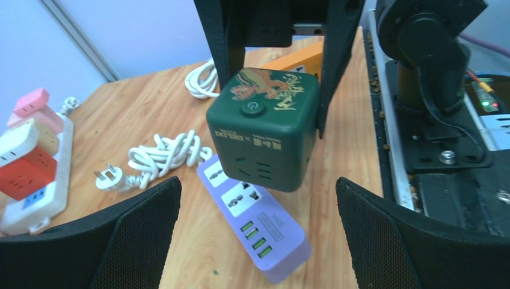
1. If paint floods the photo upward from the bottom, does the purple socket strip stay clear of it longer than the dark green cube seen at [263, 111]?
no
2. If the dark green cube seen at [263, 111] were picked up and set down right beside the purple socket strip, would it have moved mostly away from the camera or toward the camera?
away from the camera
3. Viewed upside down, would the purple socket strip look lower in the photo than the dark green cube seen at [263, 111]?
no
